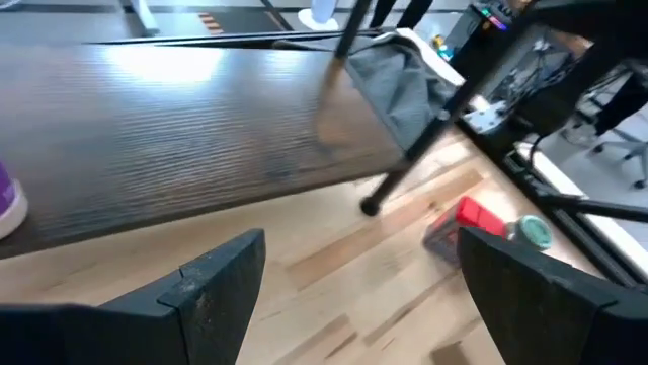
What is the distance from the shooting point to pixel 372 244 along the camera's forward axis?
42.8 centimetres

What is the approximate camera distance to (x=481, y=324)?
0.35 m

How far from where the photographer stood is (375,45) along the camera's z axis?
638 millimetres

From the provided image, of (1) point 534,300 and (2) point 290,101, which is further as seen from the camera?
(2) point 290,101

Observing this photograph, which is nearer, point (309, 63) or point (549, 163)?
point (309, 63)

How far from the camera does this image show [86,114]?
0.862 ft

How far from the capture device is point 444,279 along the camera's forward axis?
438mm

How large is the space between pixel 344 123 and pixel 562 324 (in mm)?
326

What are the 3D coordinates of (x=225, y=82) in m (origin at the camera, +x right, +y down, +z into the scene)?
(-0.106, -0.107, 0.343)

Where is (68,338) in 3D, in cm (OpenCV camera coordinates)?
(-3.0, 1.8, 3.7)

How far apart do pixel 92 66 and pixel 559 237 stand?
2.369ft

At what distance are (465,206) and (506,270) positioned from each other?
35.6cm

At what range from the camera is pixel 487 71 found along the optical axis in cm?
26.7

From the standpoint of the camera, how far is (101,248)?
311 mm

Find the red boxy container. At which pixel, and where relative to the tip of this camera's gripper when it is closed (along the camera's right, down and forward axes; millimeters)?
(476, 215), offset (177, 19, 298)

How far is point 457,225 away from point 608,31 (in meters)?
0.24

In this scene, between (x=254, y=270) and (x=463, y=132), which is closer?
(x=254, y=270)

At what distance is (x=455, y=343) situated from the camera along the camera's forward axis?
1.098ft
